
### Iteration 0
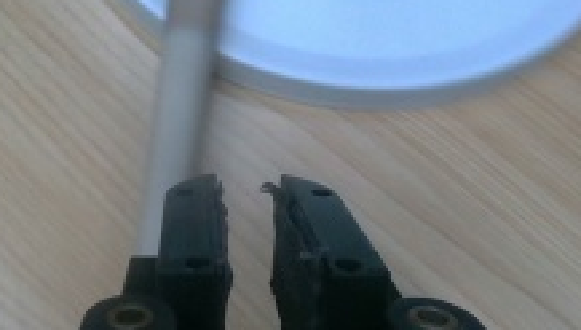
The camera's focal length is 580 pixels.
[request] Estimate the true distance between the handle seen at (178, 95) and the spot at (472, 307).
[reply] About 10.8 centimetres apart.
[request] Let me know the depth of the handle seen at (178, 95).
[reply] Maybe 18.0 centimetres.
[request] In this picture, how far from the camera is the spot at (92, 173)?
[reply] 17.6 centimetres from the camera.

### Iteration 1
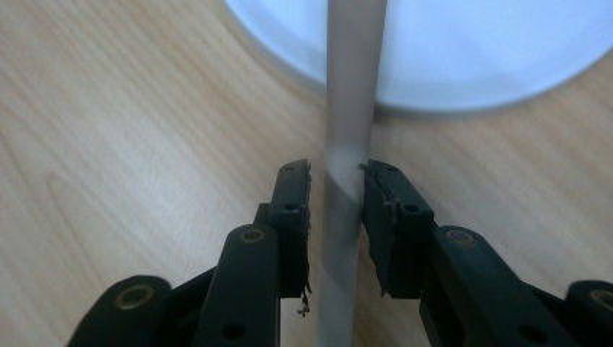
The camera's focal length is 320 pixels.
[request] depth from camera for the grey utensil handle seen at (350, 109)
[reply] Somewhere near 9.3 centimetres.
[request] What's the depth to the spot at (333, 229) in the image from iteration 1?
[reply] About 9.6 centimetres from the camera.
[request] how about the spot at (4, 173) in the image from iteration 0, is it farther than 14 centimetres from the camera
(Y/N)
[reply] Y
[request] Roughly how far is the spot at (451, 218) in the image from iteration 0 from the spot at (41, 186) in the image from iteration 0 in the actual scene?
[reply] 12.7 centimetres
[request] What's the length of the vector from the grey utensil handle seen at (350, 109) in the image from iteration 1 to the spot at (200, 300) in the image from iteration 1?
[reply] Around 6.4 centimetres, point to point.
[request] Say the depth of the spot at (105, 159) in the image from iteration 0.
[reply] Estimated at 17.9 centimetres.
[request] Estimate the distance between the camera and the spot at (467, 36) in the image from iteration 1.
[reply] 13.0 centimetres from the camera.
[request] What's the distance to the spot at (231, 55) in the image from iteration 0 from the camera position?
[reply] It's 19.0 centimetres away.
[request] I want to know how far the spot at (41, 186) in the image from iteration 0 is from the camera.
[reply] 17.2 centimetres, roughly.
